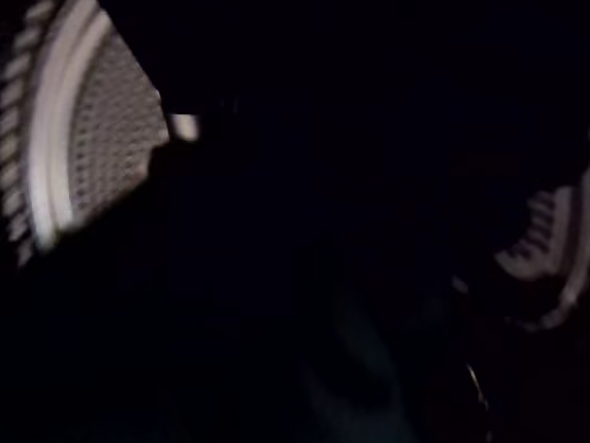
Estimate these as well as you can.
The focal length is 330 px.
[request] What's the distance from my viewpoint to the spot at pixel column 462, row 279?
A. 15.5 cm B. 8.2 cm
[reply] B.
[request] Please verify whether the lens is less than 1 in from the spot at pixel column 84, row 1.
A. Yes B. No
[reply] B.
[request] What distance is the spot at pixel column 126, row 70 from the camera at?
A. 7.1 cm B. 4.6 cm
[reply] A.
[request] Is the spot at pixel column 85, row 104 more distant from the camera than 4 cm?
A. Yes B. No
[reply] A.
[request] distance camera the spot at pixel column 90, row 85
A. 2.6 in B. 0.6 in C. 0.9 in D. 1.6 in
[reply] A.
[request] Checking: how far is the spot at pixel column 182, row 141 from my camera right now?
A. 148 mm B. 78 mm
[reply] B.
